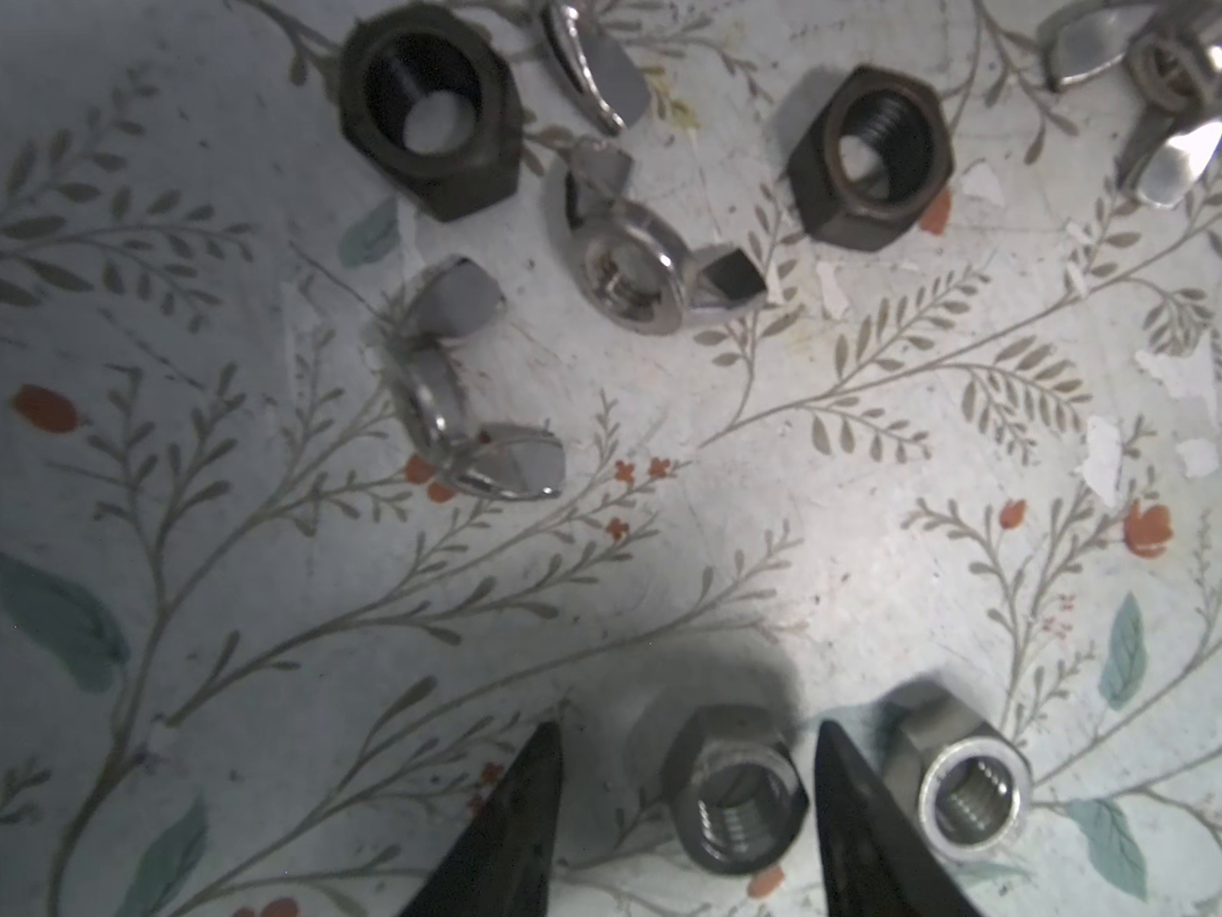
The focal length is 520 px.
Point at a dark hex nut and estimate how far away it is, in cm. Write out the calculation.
Pixel: (414, 52)
Edges: (379, 169), (491, 48)
Size in pixels = √((491 − 379)² + (169 − 48)²) = 165 px
Actual size ≈ 2.3 cm
Depth = focal length × actual size ÷ size in pixels = 520 × 2.3 ÷ 165 = 7.2 cm
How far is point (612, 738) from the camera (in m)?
0.097
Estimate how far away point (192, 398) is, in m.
0.084
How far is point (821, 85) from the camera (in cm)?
9.4
